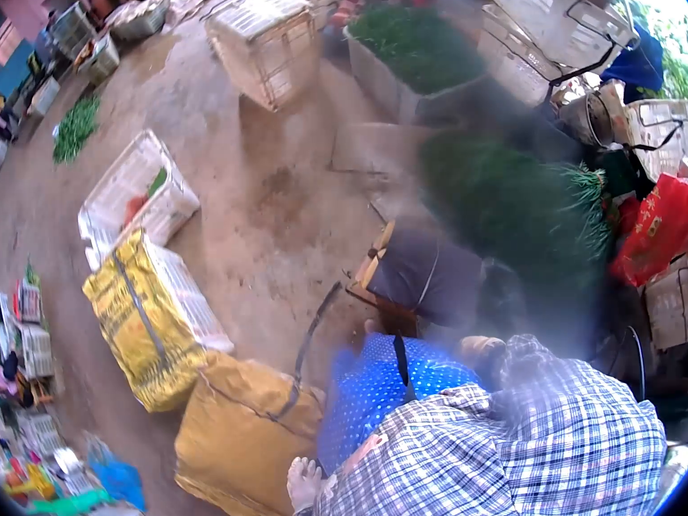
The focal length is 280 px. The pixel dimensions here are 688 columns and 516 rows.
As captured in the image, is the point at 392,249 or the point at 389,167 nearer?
the point at 392,249

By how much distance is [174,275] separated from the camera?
102.5 centimetres

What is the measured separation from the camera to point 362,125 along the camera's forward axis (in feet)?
4.274

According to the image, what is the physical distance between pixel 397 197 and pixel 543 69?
36.81 inches

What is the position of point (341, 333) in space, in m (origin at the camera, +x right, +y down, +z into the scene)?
(-0.011, 0.336, 1.192)

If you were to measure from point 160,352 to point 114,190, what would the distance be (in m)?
0.978

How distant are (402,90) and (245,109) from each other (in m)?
0.933

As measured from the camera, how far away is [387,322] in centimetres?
118.6

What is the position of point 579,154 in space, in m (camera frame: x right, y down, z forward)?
(1.078, -0.441, 0.837)

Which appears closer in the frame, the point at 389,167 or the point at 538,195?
the point at 538,195

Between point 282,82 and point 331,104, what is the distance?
35.2 cm

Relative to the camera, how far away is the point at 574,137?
2.714ft

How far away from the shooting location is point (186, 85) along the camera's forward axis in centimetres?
144.2

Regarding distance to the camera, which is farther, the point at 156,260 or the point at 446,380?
the point at 156,260

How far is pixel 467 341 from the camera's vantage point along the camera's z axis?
1.724 feet

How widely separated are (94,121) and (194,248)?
1.916 meters

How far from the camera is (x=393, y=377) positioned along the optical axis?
1.420 ft

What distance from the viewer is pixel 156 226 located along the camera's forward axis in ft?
3.668

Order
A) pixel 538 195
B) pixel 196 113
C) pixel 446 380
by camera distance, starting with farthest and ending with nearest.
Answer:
pixel 196 113 → pixel 538 195 → pixel 446 380

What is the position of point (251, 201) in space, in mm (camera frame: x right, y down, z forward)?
(-467, -283, 1310)

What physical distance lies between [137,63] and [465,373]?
3.276 m

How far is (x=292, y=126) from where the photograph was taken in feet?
4.449

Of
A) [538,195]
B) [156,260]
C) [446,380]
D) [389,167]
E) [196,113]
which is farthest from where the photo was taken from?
[196,113]
